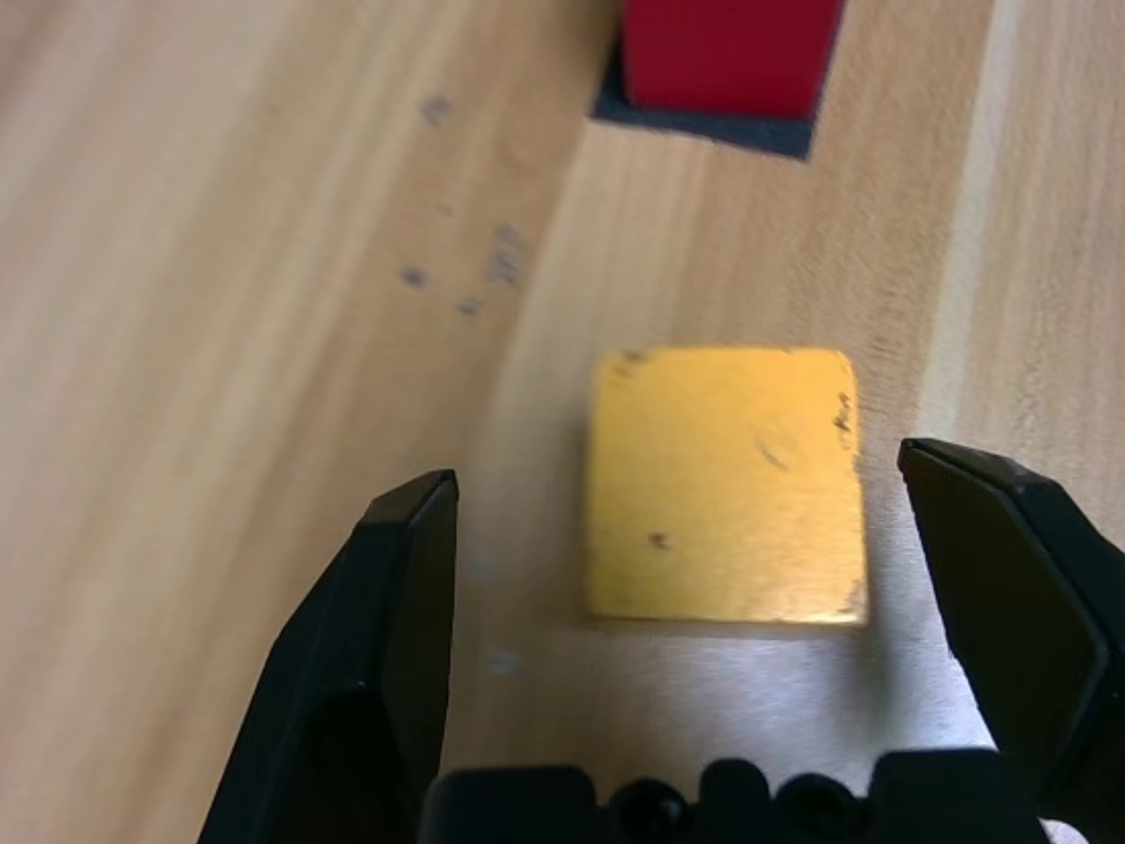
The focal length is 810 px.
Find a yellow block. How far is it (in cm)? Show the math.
Location: (724, 484)
Edge pixels: (725, 347), (725, 622)
Size in pixels = 622 − 347 = 275 px
Physical size ≈ 4.1 cm
Depth = focal length × physical size / size in pixels = 810 × 4.1 / 275 = 12.1 cm
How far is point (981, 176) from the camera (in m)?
0.169
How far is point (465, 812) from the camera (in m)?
0.061
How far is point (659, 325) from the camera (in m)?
0.165
